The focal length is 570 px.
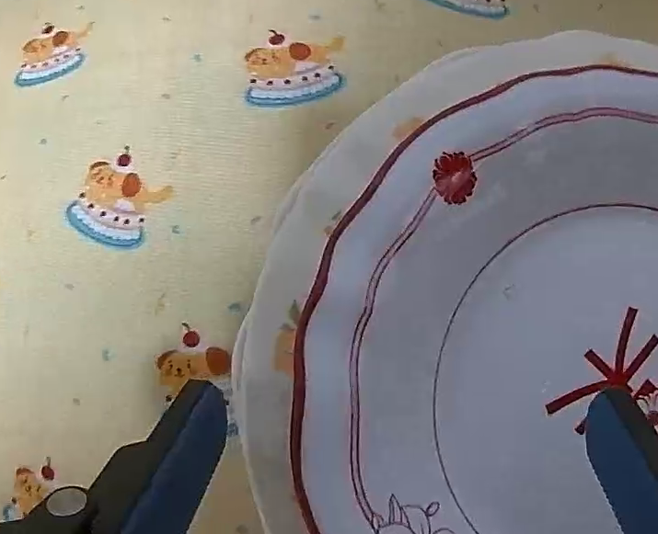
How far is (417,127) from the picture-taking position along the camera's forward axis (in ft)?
0.473

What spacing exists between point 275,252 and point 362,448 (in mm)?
53

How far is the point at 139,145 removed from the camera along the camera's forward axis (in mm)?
201

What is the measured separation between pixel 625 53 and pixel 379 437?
13.0cm

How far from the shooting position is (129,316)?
0.184 meters

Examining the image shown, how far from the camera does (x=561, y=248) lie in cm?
14.7

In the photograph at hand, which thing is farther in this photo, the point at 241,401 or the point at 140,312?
the point at 140,312

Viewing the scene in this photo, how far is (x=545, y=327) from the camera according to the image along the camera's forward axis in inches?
5.65

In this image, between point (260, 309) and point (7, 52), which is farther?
point (7, 52)

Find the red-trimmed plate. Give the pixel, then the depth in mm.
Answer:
[581,332], 142 mm

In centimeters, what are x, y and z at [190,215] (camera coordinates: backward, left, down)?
(-19.1, 4.8, -1.7)

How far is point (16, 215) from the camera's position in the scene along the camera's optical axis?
0.656ft

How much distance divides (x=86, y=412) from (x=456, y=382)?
0.123m

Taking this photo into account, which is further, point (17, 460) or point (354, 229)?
point (17, 460)

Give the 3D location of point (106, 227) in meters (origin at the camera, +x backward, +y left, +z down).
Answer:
(-0.193, 0.081, -0.013)

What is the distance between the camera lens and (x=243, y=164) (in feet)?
0.636

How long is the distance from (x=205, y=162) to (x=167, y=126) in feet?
0.077

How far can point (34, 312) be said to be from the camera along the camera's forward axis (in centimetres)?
18.8
